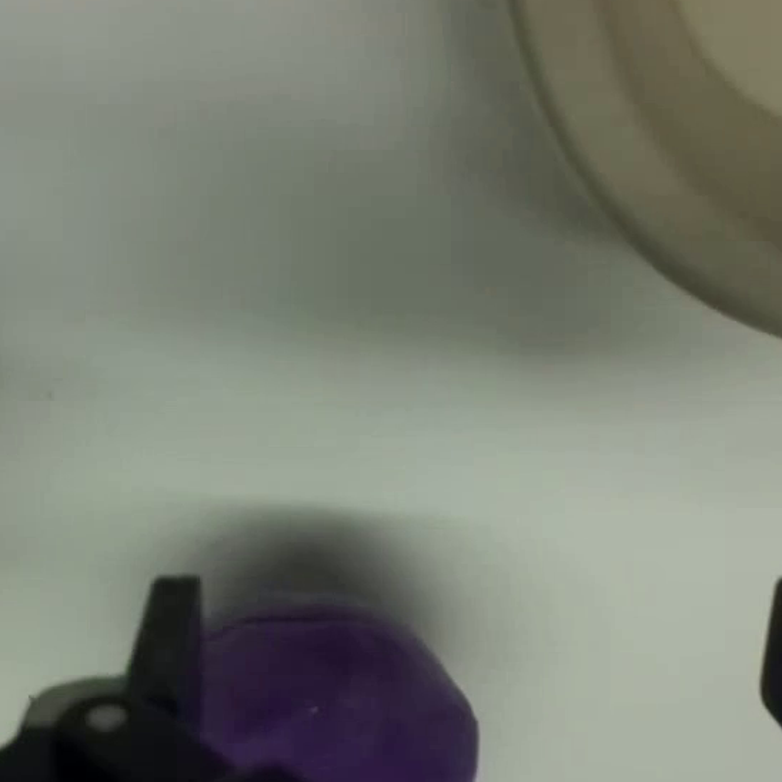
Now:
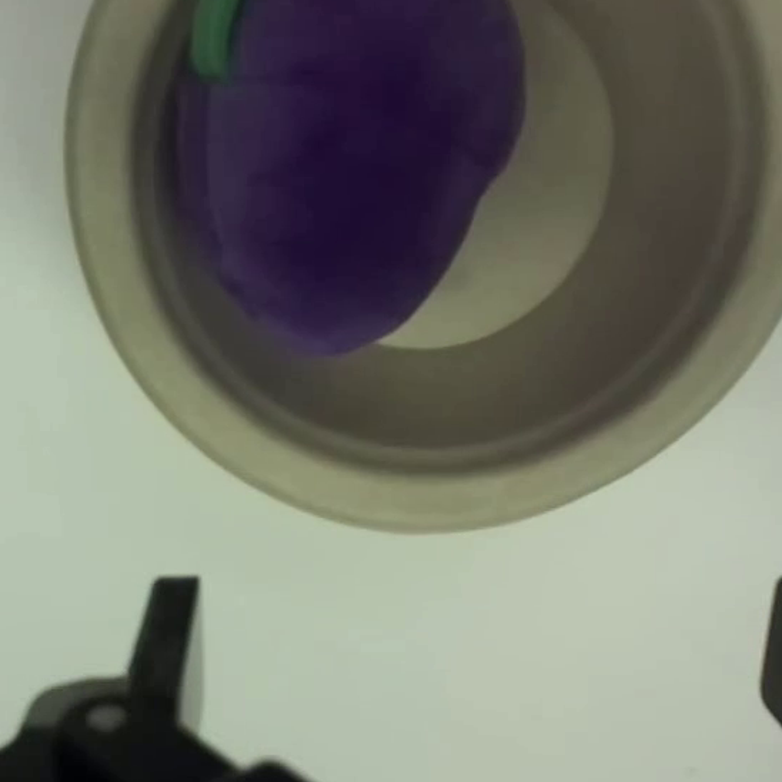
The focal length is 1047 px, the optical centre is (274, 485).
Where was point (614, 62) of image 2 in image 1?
out of view
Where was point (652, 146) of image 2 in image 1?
out of view
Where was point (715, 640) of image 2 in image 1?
out of view
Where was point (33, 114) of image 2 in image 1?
out of view
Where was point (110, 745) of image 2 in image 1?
on the gripper
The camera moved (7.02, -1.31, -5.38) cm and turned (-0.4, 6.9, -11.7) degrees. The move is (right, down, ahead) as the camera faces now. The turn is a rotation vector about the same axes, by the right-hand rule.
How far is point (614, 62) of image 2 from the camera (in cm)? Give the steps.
Same point in image 1: out of view, so can't triangulate
Estimated depth ~ 23.7 cm
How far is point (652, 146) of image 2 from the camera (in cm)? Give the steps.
Same point in image 1: out of view, so can't triangulate
Estimated depth ~ 24.0 cm
